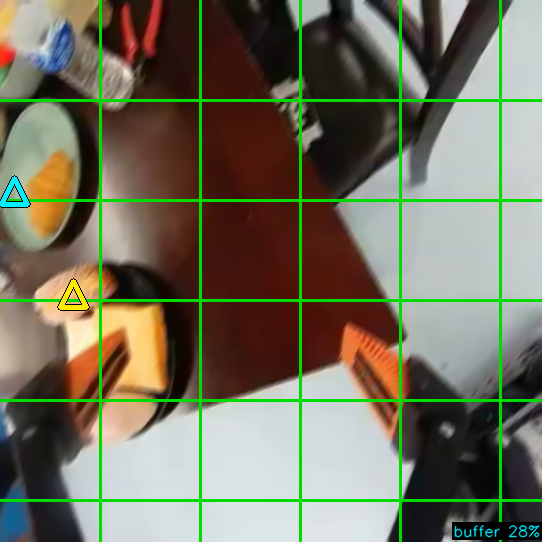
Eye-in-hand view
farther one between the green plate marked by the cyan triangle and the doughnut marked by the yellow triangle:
green plate
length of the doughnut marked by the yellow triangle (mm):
112
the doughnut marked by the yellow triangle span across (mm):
65
